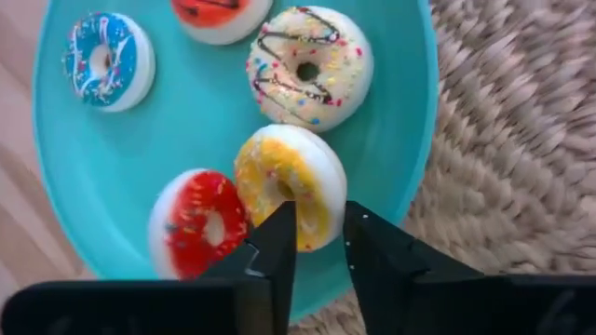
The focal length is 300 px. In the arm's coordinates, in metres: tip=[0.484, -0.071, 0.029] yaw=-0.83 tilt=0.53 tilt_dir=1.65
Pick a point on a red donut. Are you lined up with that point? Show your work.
Red donut: at (201, 223)
Where the gripper would land: (325, 217)
Offset right in the picture: about -0.049 m
Offset up in the picture: about -0.005 m
Picture right, in the arm's axes = (cos(yaw), sin(yaw)) = (cos(-0.83), sin(-0.83)) = (0.675, -0.738)
Picture up, in the arm's axes = (-sin(yaw), cos(yaw)) = (0.738, 0.675)
Move = offset right * picture right + offset up * picture up = -0.049 * (0.675, -0.738) + (-0.005) * (0.738, 0.675) = (-0.037, 0.033) m
New position = tip + move = (0.484, -0.071) + (-0.037, 0.033) = (0.447, -0.038) m
Length of the move = sqrt((-0.037)^2 + 0.033^2) = 0.050 m
Lined up (within 0.02 m)? 0.050 >= 0.02, so no
